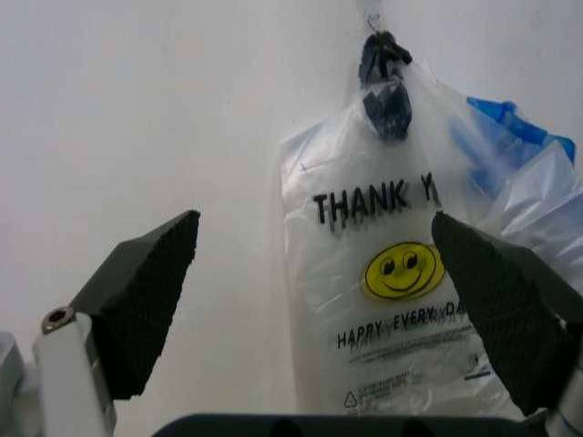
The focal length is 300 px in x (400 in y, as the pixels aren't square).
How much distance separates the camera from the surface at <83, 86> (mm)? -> It's about 346 mm away.
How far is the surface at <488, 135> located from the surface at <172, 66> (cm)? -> It comes to 44.9 cm.
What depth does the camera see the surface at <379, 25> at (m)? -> The depth is 0.429 m.
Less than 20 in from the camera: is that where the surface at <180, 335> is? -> yes
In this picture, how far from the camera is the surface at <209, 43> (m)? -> The camera is 0.376 m from the surface at <209, 43>.
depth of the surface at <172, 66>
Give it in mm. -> I'd estimate 369 mm.
